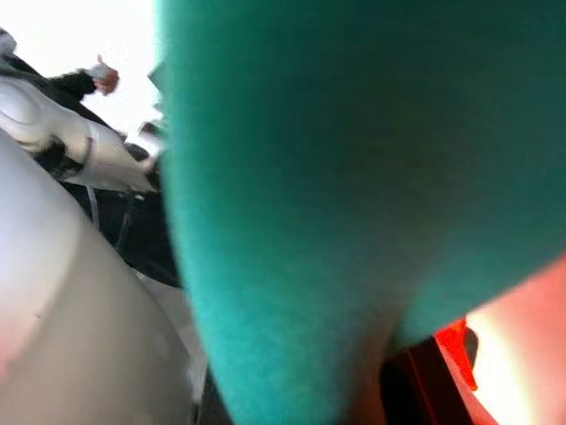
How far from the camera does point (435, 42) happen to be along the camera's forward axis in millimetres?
50

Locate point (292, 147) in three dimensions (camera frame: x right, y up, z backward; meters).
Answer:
(0.001, 0.009, -0.054)

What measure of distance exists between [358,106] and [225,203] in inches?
0.90

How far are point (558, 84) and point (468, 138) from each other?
0.013m

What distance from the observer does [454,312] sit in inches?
2.42

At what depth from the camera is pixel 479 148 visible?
53 mm

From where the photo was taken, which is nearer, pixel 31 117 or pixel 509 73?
pixel 509 73

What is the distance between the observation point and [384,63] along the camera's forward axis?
0.168 ft

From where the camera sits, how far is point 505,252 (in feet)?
0.189

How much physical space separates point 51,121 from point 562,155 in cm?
37.4

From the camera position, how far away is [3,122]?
0.945ft

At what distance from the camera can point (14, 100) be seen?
0.303m

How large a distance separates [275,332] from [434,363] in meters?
0.029

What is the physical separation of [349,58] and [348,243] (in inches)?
1.01

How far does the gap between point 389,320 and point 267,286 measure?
0.021 meters

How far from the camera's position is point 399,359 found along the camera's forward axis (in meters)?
0.065

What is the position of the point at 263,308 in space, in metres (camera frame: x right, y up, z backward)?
(-0.003, -0.014, -0.057)

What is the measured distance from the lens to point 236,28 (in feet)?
0.163

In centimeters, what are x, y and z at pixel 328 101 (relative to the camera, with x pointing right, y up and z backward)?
(0.6, 1.5, -5.2)

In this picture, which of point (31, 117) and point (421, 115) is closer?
point (421, 115)
